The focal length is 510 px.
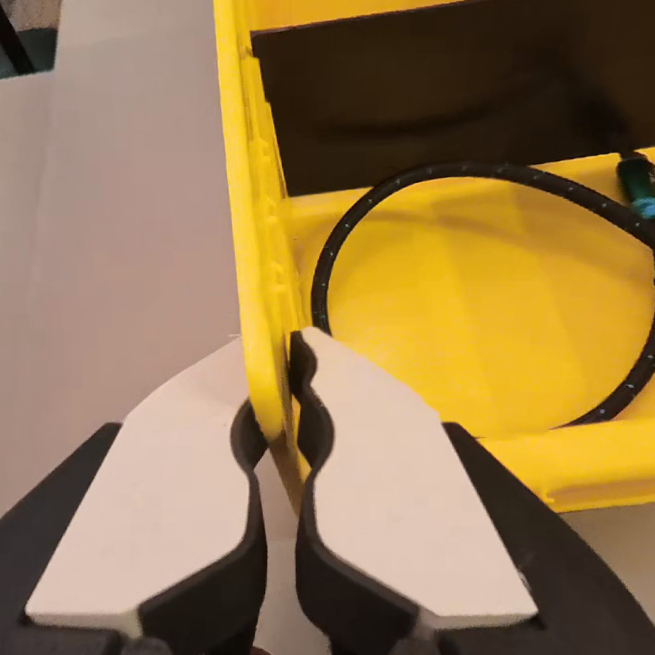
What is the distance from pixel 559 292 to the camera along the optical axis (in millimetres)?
219

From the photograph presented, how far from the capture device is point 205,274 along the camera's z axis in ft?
0.767

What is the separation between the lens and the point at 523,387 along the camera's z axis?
0.650ft

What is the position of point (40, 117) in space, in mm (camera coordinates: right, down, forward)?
(-211, -149, 372)

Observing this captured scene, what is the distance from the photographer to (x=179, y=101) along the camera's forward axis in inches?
11.73

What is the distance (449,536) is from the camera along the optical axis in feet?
0.235

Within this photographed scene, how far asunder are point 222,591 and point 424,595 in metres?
0.026

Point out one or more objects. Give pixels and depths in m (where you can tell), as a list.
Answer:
- coiled black braided HDMI cable (421,179)
- black divider (533,77): 0.209 m

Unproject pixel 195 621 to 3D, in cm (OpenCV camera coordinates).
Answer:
(-1.8, 3.9, 6.3)

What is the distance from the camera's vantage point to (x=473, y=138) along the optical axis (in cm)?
23.0

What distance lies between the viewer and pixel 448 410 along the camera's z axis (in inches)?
7.65

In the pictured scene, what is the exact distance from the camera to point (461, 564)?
6.8 centimetres
